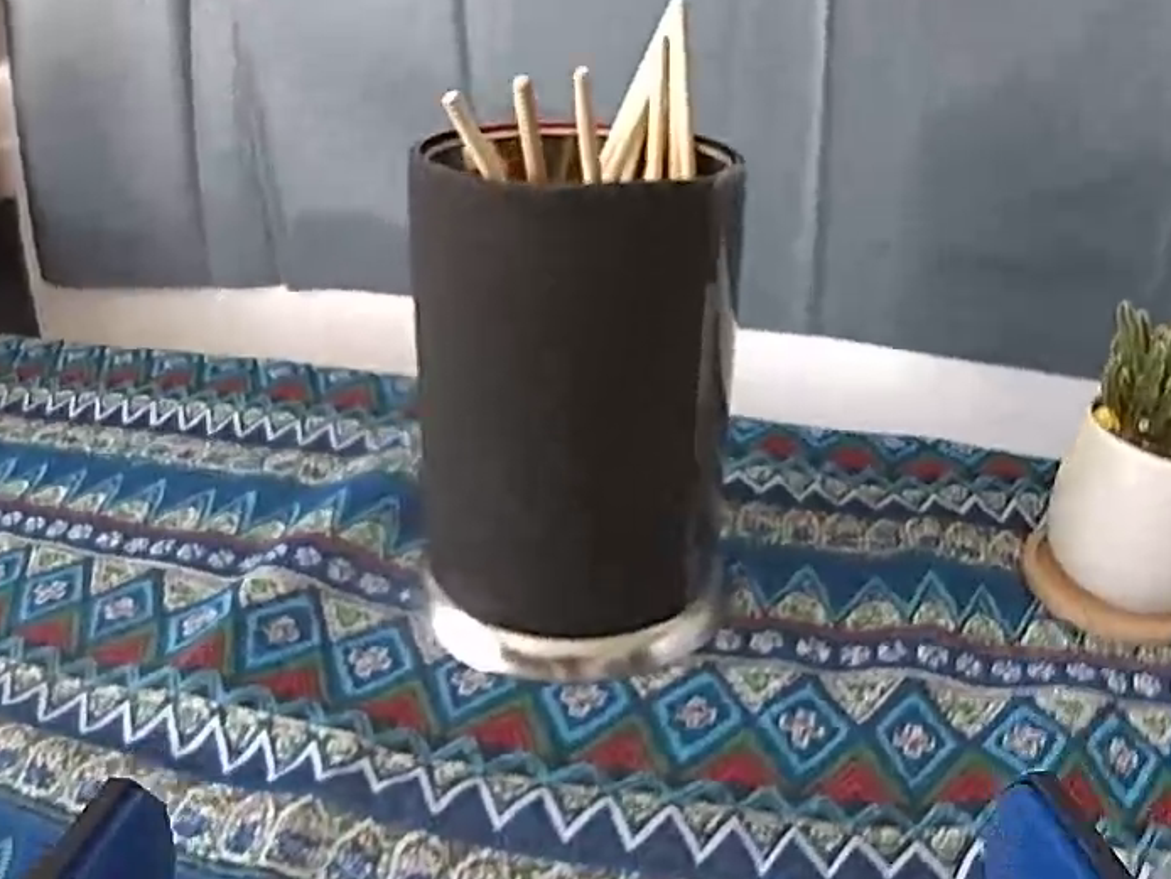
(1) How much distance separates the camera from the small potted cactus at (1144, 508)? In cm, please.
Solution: 33.7 centimetres
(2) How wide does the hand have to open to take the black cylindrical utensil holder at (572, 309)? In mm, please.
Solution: 98 millimetres
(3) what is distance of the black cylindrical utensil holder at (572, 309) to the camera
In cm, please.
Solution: 29.1 centimetres
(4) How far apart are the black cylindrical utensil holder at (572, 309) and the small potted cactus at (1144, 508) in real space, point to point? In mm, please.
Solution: 221 millimetres
